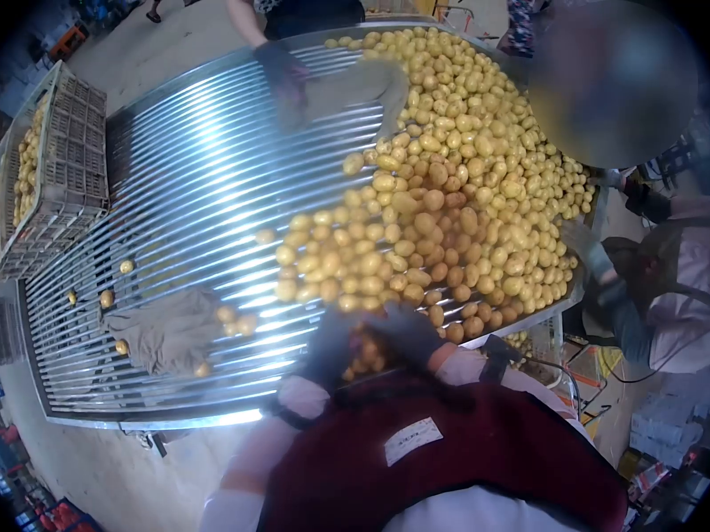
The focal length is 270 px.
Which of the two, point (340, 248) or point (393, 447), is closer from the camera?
point (393, 447)

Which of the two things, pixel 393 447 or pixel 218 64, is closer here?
pixel 393 447

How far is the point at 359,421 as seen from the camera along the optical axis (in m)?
0.303

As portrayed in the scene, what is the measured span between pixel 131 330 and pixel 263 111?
2.189ft

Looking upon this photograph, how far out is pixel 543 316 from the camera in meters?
0.522

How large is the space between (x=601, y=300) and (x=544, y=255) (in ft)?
0.666

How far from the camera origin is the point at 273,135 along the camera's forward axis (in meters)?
0.596

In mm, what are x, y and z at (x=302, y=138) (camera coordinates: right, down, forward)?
(-123, -307, 593)

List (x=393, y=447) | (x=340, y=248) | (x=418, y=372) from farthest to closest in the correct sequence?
1. (x=340, y=248)
2. (x=418, y=372)
3. (x=393, y=447)

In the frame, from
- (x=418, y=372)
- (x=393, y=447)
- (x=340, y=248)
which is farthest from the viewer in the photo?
(x=340, y=248)

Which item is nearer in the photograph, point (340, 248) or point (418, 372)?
point (418, 372)

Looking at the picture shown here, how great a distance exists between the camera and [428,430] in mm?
238

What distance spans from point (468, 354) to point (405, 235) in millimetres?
271

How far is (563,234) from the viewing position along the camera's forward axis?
1.848 feet

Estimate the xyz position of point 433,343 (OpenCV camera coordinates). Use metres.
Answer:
(0.129, 0.125, 0.421)

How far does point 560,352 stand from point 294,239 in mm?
976

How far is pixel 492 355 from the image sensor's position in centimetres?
38.2

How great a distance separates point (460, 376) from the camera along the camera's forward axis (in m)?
0.373

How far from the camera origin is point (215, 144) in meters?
0.587

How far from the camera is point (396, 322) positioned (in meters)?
0.457

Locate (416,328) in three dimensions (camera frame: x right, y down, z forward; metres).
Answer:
(0.101, 0.104, 0.435)

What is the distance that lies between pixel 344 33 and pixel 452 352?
2.967 ft

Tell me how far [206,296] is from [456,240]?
0.553m
